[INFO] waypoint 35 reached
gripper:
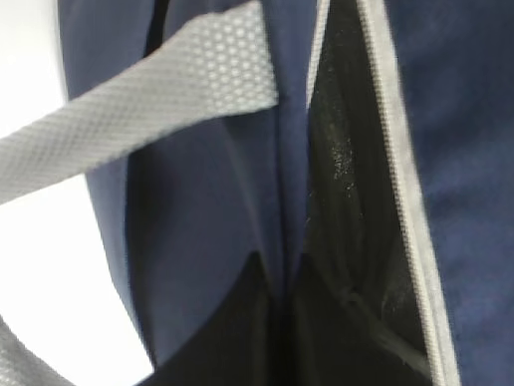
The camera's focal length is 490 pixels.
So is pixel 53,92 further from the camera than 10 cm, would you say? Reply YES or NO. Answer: YES
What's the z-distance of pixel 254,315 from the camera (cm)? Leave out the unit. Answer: 8.8
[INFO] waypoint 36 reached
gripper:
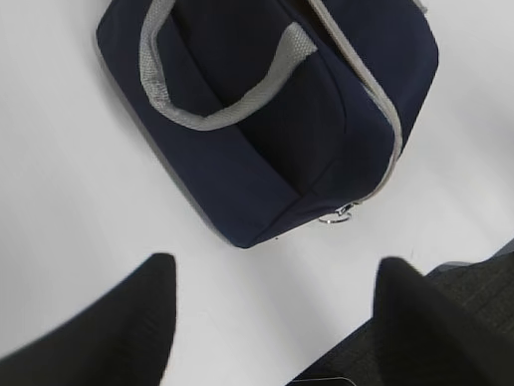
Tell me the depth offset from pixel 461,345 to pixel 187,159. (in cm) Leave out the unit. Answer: 32.7
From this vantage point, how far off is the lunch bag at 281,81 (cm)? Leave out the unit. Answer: 28.0
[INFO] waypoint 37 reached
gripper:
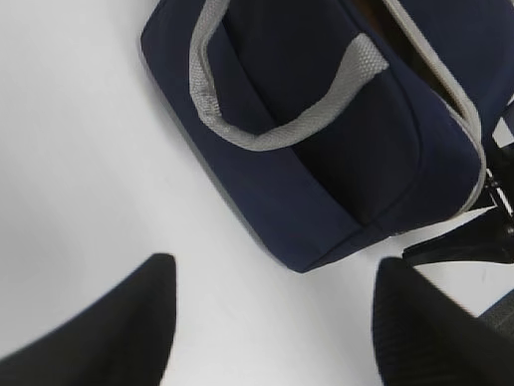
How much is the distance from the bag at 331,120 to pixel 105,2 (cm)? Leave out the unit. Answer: 30.2
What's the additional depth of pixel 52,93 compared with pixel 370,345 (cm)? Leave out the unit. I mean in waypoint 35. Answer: 20.0
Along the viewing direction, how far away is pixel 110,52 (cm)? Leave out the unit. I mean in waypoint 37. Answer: 44.2
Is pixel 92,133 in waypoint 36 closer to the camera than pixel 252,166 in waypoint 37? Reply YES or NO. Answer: NO
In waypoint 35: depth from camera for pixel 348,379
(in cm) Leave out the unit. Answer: 6.8
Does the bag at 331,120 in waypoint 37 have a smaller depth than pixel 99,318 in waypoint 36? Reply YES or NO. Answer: NO
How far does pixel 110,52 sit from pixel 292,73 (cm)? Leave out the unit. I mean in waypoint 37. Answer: 22.9
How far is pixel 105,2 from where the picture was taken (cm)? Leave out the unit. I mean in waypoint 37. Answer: 45.7
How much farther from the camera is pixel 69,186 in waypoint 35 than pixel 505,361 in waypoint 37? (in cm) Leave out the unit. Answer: 21.7
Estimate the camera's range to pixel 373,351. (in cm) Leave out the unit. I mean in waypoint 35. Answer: 7.7
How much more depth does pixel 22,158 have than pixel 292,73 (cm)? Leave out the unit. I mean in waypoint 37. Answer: 11.8
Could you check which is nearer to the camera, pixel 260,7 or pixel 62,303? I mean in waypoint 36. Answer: pixel 260,7
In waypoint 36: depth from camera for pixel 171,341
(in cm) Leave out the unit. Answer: 11.7
